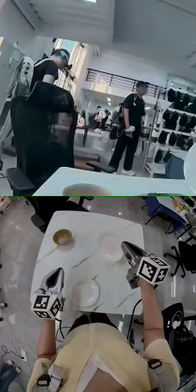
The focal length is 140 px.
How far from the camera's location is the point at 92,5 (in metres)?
2.597

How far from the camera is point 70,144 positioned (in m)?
1.136

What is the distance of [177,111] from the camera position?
2384mm

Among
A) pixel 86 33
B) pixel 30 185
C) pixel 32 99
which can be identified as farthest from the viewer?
pixel 86 33

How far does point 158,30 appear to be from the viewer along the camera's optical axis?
2620mm

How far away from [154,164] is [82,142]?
191.3 cm

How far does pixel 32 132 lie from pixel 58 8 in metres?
2.903

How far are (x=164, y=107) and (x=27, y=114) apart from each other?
7.585 ft

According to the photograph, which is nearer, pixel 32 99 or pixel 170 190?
pixel 170 190

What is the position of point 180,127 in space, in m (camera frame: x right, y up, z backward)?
(1.588, -0.549, -2.406)

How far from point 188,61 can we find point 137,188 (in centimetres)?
360.0

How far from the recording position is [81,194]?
33.3 cm

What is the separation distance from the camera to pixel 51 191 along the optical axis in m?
0.376

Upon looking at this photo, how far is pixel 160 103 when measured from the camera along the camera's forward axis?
277.9 centimetres

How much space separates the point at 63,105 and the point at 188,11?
7.583 ft

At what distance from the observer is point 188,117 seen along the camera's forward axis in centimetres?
236.5

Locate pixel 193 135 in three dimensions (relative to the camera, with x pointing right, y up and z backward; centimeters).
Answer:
(183.2, -71.1, -225.8)

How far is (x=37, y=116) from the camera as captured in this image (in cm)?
99.6

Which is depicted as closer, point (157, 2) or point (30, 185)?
point (30, 185)

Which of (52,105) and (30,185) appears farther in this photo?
(52,105)

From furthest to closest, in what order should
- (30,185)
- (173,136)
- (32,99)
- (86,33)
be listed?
(86,33) → (173,136) → (32,99) → (30,185)

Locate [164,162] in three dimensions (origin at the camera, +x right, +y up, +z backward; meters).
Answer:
(1.189, -1.222, -2.265)

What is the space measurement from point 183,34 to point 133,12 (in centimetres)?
104.4
